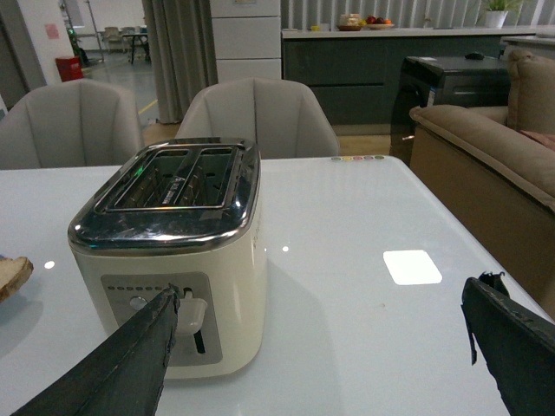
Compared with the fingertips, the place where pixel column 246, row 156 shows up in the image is higher.
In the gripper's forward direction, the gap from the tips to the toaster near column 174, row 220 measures 0.157 metres.
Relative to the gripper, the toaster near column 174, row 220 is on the left.
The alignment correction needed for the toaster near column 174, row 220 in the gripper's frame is 0.091 metres to the left and 0.073 metres down.
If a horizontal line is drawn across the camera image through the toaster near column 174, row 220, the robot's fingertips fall below it.
